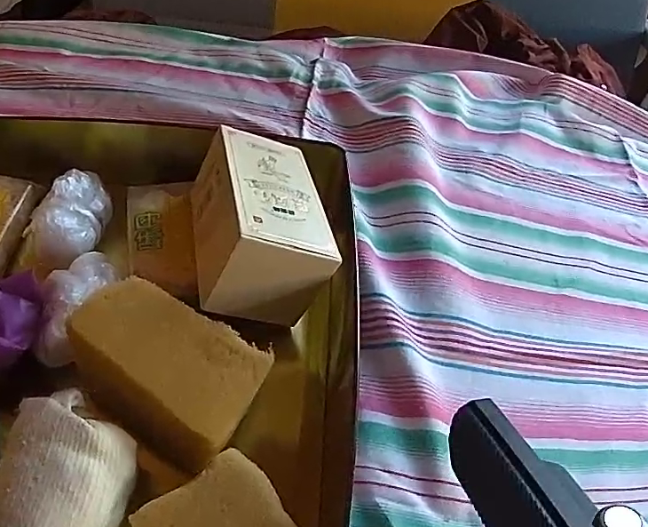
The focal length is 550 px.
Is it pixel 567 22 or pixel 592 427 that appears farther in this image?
pixel 567 22

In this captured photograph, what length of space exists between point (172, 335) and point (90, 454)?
0.194 feet

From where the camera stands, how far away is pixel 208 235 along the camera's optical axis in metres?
0.27

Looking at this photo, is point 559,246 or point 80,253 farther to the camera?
point 559,246

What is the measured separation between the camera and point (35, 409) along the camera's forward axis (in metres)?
0.19

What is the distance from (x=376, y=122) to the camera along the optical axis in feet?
1.41

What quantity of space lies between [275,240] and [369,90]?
0.30 metres

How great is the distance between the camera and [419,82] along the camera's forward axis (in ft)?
1.59

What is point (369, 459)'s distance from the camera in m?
0.25

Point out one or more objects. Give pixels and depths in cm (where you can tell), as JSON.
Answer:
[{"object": "cream box", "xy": [266, 228], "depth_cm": 23.8}, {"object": "striped tablecloth", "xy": [626, 295], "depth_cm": 37.3}, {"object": "gold metal tray", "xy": [333, 419]}, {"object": "white rolled cloth", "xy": [62, 486], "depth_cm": 17.2}]

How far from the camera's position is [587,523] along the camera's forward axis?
72mm

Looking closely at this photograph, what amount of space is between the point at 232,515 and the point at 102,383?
7.8cm

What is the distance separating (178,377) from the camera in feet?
0.68

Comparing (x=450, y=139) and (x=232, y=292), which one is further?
(x=450, y=139)

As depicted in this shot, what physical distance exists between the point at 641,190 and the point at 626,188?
0.02 meters

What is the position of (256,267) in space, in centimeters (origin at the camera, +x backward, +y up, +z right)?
(-24.2, -0.2, -3.0)

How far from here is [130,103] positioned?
41.0 cm

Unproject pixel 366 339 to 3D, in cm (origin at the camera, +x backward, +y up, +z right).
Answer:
(-30.2, -4.2, 2.4)
